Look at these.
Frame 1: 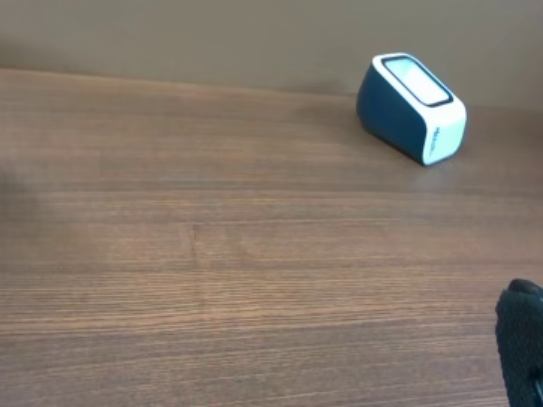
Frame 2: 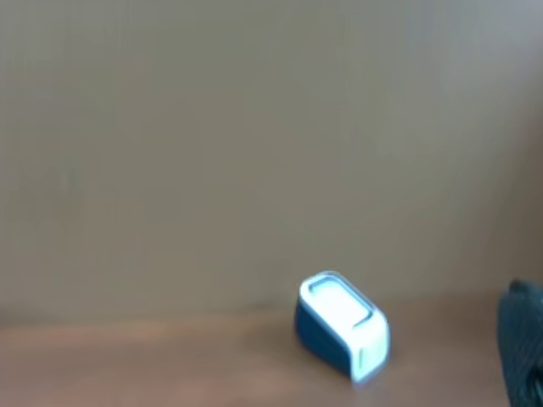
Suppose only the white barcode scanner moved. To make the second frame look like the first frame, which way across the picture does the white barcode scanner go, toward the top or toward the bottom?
Toward the top.

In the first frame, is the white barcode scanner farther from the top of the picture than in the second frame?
No.

